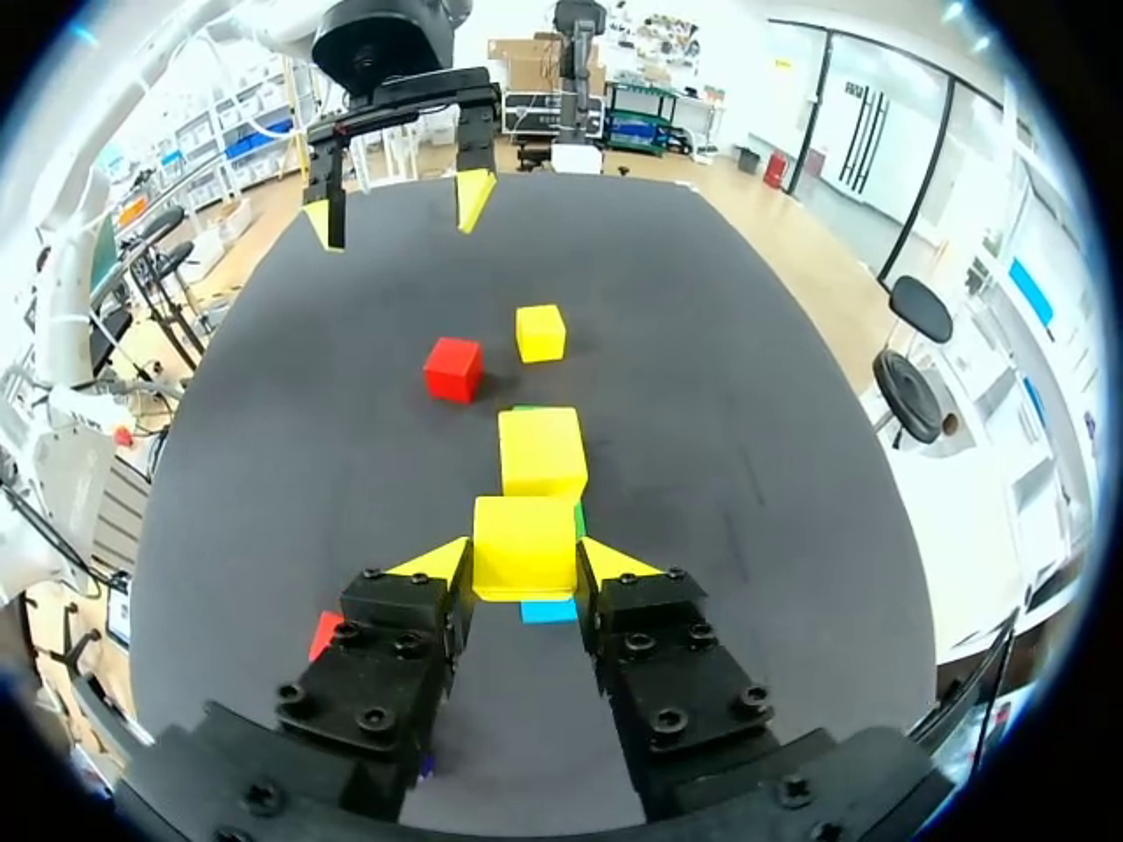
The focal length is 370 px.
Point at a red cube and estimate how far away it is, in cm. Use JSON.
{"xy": [453, 367], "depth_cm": 23.3}
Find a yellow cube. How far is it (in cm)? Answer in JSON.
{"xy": [523, 535], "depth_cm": 9.9}
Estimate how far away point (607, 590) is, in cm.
7.5
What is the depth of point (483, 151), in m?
0.179
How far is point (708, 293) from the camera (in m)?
0.339
